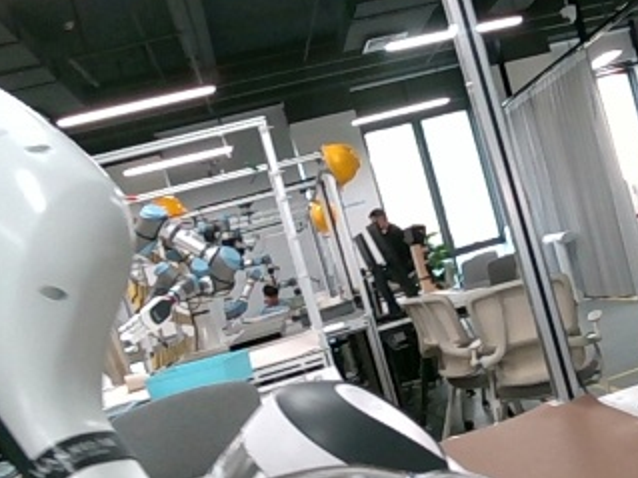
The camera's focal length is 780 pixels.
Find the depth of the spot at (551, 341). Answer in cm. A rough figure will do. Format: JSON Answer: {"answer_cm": 133}
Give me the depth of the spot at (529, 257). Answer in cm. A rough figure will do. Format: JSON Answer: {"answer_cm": 134}
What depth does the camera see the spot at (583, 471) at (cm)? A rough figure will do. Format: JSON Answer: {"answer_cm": 95}
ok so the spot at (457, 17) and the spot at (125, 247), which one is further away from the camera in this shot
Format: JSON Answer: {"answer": "spot at (457, 17)"}
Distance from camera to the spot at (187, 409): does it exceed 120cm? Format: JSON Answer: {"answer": true}
